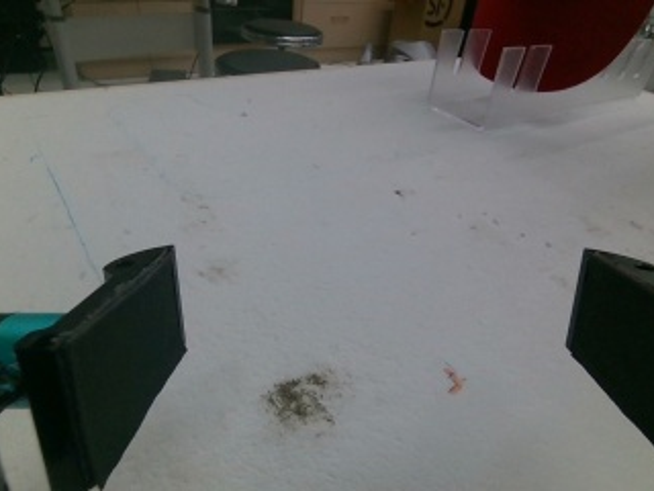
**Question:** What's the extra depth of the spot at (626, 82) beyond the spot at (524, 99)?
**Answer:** about 0.096 m

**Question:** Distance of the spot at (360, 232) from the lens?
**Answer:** about 0.235 m

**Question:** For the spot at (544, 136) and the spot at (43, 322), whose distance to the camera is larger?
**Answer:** the spot at (544, 136)

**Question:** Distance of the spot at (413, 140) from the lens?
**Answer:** about 0.346 m

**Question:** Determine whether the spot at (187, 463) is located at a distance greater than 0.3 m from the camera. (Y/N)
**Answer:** N

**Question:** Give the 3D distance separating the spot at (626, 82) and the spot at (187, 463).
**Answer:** about 0.568 m

